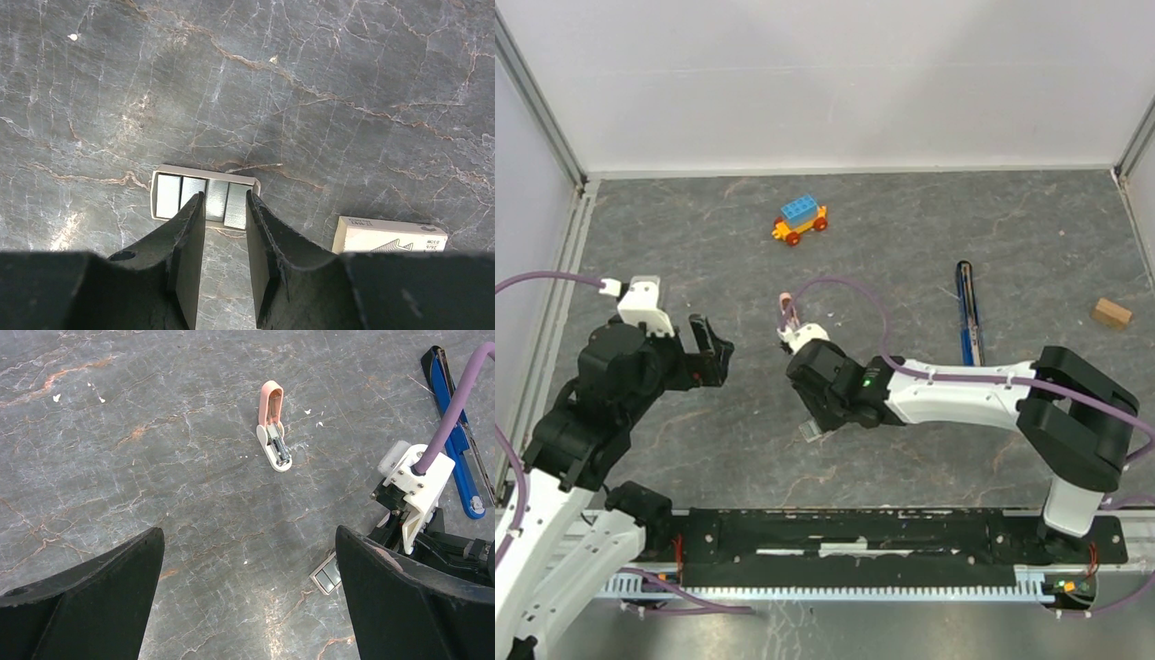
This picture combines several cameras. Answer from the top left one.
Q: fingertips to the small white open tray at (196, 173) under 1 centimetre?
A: No.
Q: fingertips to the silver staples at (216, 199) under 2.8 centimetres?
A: Yes.
